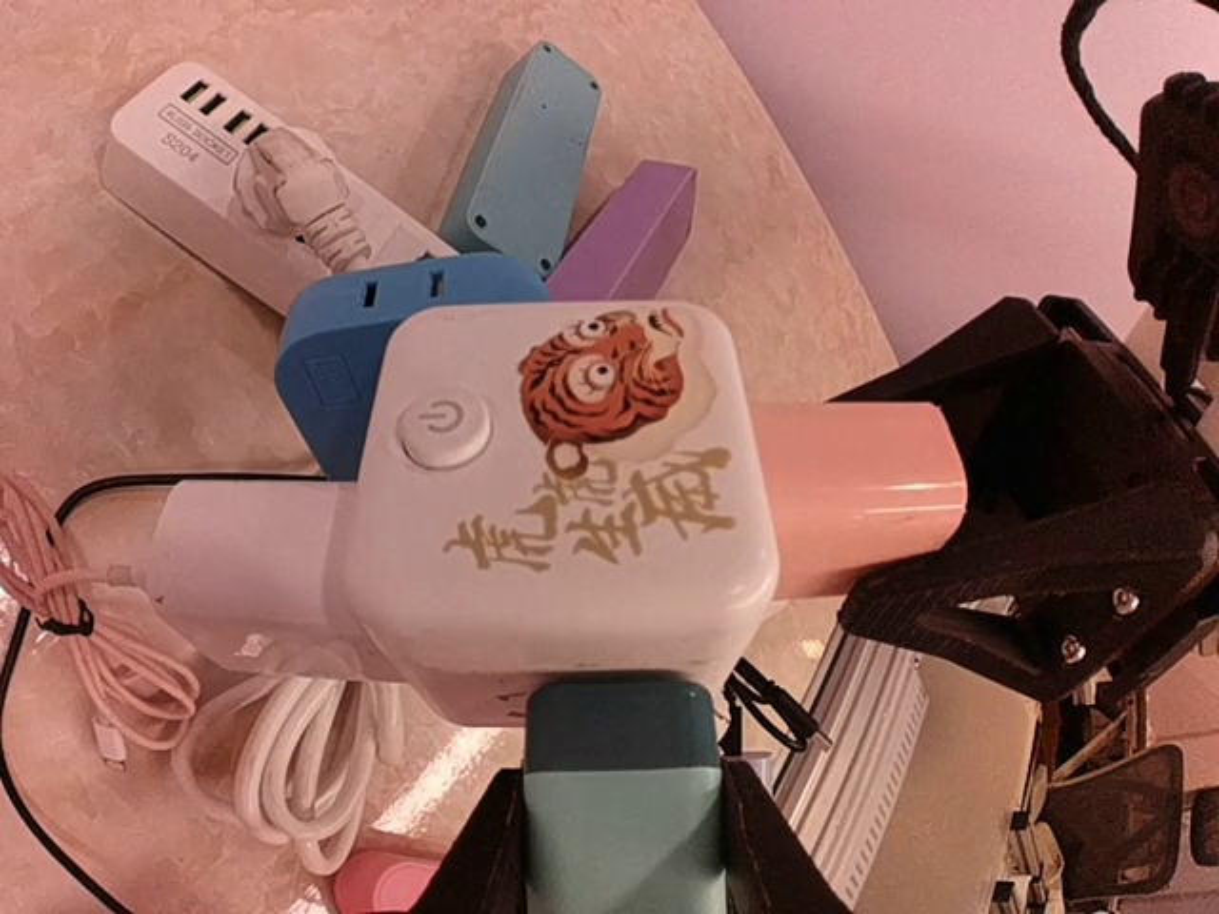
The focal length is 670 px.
Query: If you measured from the camera, would the purple block @ (623, 256) or the round power button @ (446, 423) be closer?
Result: round power button
Query: How wide does the hand have to open to take the round power button @ (446, 423)? (Unit: inches) Number only.
Result: 0.5
Query: What depth would a depth sensor at the camera report for the white power strip @ (179, 138)? (Unit: inches) Number only.
Result: 7.0
